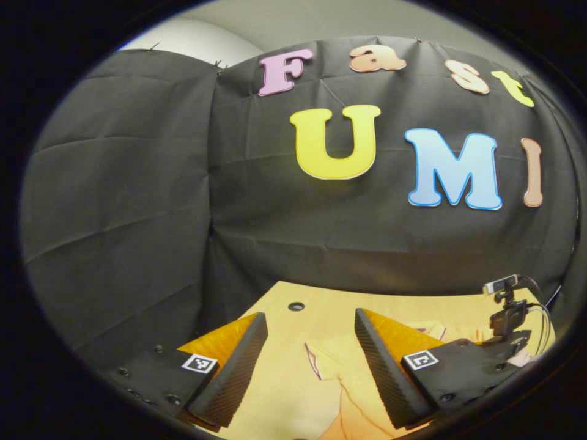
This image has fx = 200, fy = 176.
(1) How do the point at x=170, y=291 and the point at x=352, y=121 compare, which is closer to the camera?
Solution: point at x=352, y=121
(2) depth from camera for the point at x=426, y=159
I need it in cm. Just the number.
Solution: 31.4
(3) I want to know how far the point at x=381, y=186 is from the camera. I need it in cm. Just the number.
Solution: 38.3
(4) Find the depth of the point at x=272, y=181. I need it in cm. Just the number.
Solution: 48.6
(5) The point at x=457, y=248: less than 20 cm from camera?
Solution: No
(6) What's the spatial distance between the point at x=454, y=157 and the point at x=272, y=181? I need it in cm. Just the number.
Solution: 43.6
(7) Give the depth of the point at x=454, y=157 relative to the camera. I need it in cm. Just the number.
Solution: 28.6
